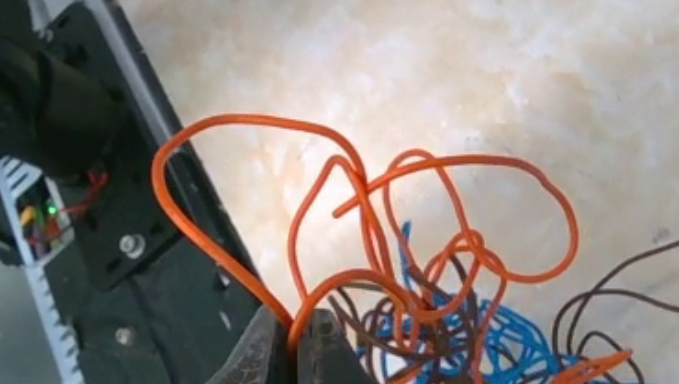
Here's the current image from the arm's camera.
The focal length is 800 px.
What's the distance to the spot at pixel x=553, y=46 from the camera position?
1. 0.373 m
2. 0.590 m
1.

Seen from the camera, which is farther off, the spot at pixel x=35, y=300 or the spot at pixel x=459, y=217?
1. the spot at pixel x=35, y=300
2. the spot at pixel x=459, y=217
1.

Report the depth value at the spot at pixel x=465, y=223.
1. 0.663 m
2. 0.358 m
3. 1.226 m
2.

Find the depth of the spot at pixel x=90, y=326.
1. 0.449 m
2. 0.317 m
1.

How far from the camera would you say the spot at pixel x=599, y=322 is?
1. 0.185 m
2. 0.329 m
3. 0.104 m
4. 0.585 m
2.

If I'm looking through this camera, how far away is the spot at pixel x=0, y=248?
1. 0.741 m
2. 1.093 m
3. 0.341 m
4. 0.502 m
4.

